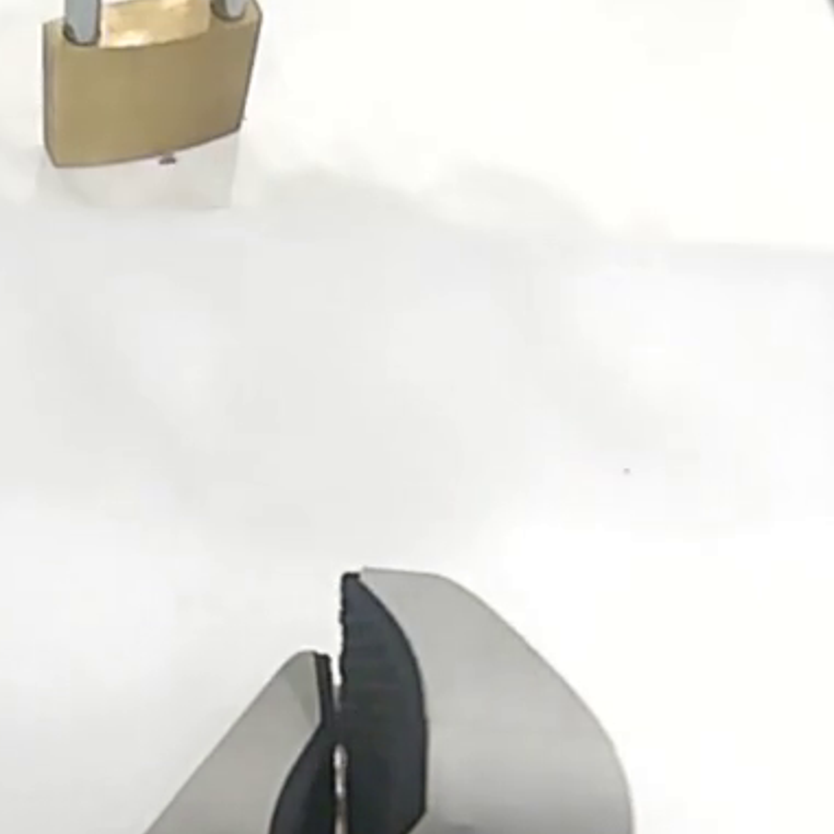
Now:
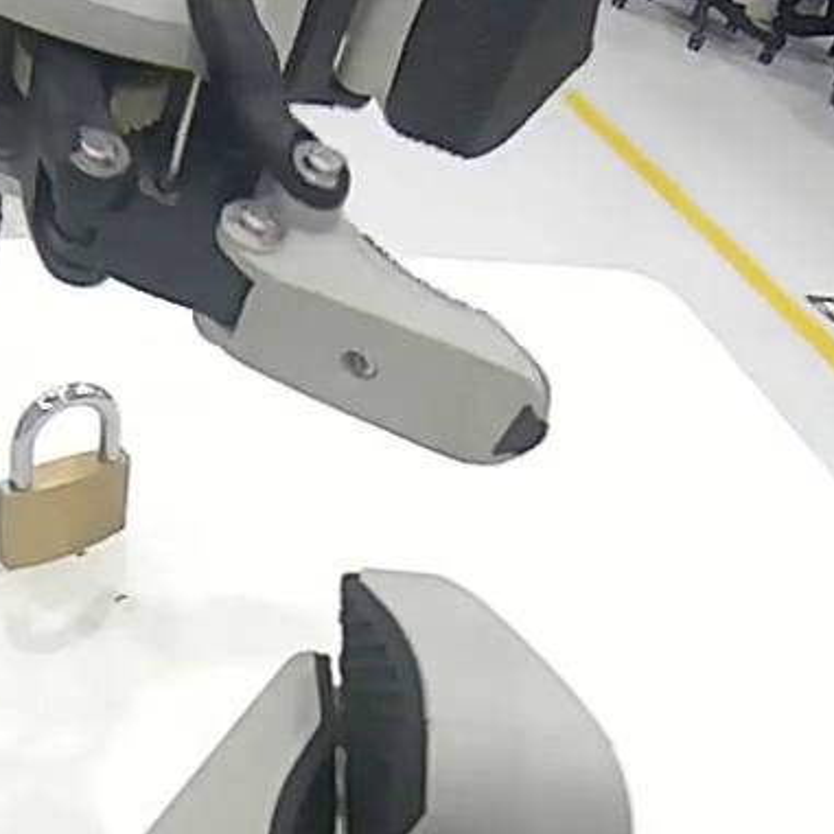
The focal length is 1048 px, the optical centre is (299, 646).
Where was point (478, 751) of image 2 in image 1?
moved
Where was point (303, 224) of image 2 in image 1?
moved
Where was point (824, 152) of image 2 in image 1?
out of view
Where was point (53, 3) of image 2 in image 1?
out of view
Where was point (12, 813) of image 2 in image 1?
out of view
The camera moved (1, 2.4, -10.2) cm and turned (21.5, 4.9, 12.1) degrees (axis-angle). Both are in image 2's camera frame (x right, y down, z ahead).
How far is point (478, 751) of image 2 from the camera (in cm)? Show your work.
Same point in image 1: it moved, so can't triangulate
Depth ≈ 10.1 cm
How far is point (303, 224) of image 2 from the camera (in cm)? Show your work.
Same point in image 1: it moved, so can't triangulate
Depth ≈ 15.9 cm
